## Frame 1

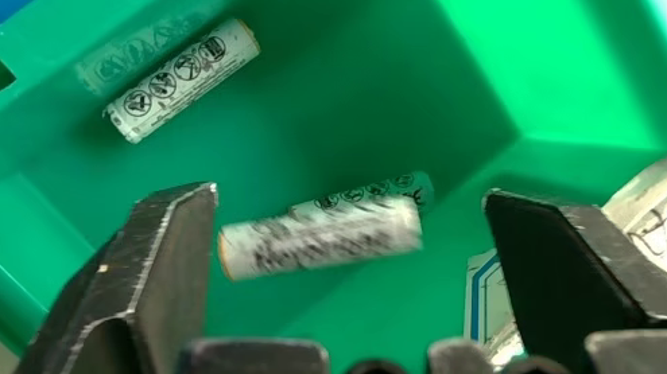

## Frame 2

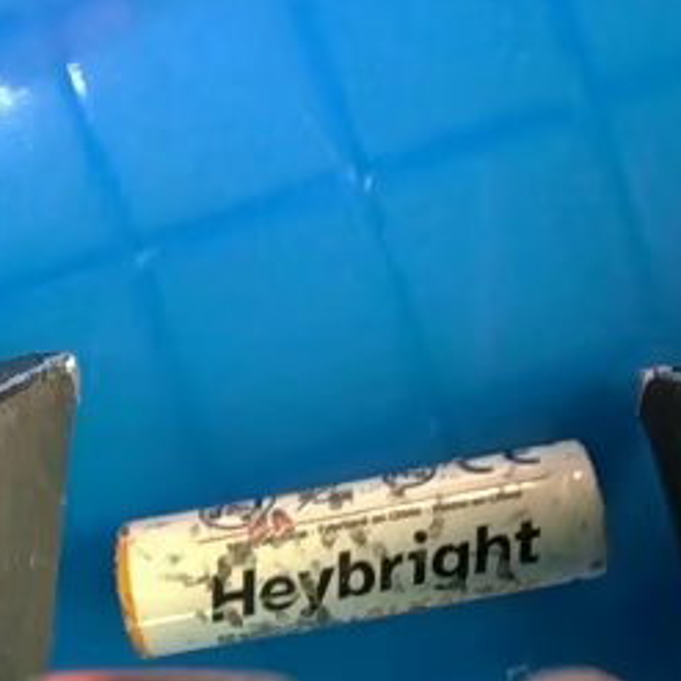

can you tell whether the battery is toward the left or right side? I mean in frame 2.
right
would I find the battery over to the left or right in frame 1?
left
